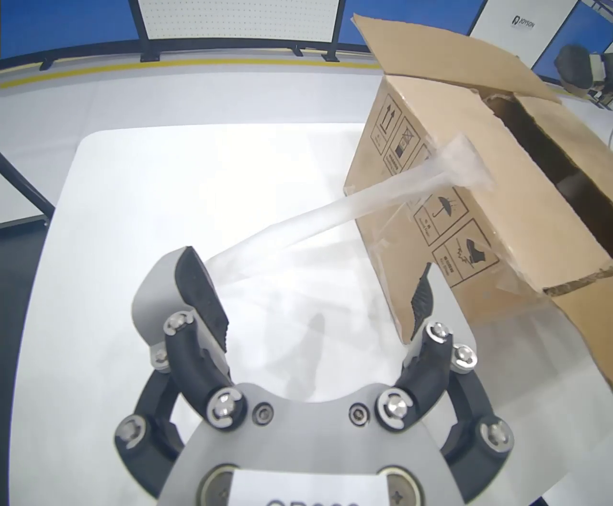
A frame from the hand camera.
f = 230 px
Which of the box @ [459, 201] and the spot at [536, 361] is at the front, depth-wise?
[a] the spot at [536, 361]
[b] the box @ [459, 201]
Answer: b
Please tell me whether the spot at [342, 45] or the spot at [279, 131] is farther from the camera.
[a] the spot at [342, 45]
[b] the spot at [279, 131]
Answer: a
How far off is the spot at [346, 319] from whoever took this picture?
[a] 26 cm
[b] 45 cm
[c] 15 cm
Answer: a
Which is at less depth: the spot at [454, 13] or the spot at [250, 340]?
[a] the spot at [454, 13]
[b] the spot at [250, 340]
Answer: b
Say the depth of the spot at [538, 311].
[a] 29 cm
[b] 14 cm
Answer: a
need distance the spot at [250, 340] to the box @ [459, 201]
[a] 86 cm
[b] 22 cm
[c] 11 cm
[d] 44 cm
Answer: b
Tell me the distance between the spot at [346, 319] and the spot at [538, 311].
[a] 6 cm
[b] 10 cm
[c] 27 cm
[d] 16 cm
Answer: c
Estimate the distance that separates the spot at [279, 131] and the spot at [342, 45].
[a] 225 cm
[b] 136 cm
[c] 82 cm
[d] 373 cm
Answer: a
